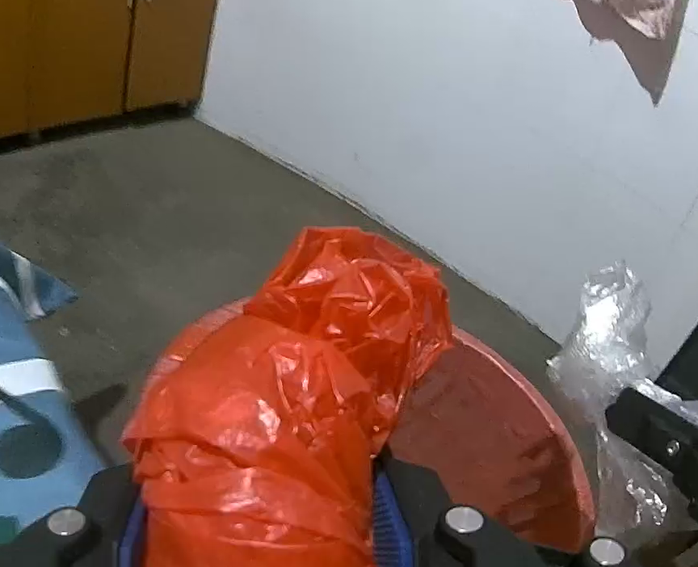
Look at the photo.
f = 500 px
- the spot at pixel (485, 192) depth (from camera) (feet): 4
- the spot at pixel (152, 39) depth (feet): 5
- depth to the spot at pixel (236, 26) (feet): 5
- 3D distance between the spot at pixel (614, 217) and the spot at pixel (152, 39) (feet): 5
- front-most of the spot at pixel (136, 511), the spot at pixel (614, 217): spot at pixel (136, 511)
